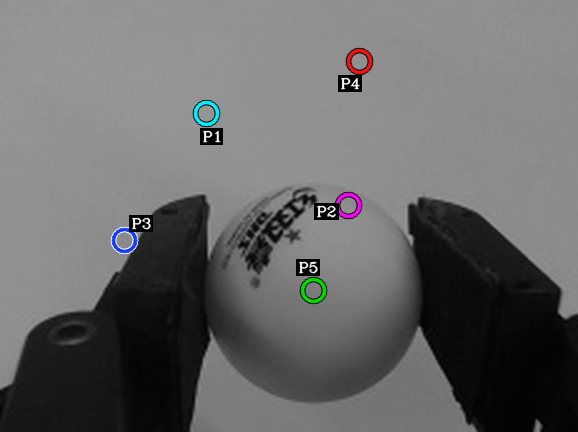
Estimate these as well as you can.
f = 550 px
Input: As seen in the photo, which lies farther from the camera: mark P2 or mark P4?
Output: mark P4
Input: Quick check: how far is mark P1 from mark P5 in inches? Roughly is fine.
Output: 6
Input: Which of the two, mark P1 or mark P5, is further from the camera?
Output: mark P1
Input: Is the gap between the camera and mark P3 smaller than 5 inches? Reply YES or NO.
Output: NO.
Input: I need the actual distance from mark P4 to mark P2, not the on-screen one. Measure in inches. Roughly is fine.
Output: 7
